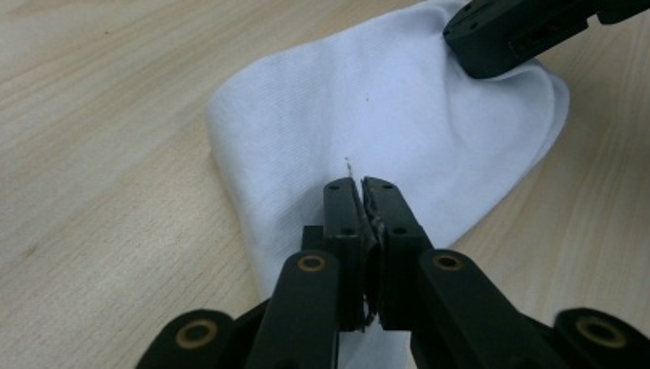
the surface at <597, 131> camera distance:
0.179 m
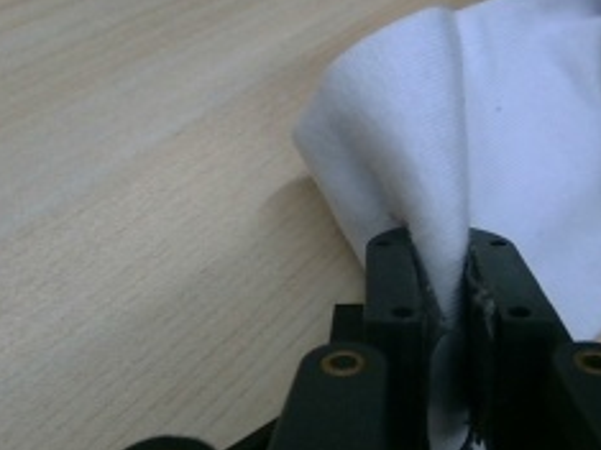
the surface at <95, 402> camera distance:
0.104 m
